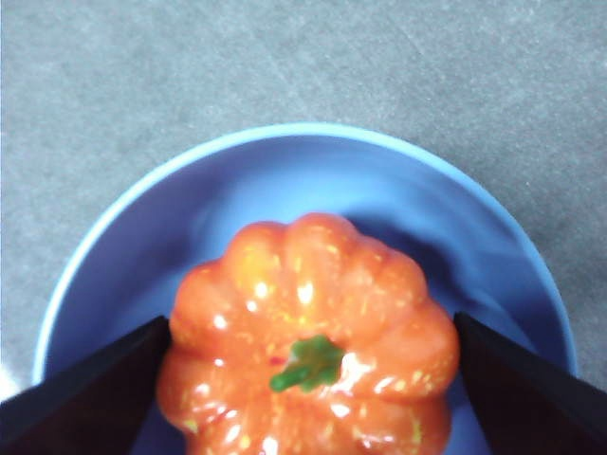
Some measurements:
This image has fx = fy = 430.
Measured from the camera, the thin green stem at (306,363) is 92 millimeters away.
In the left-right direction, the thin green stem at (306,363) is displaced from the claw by 2 millimeters left.
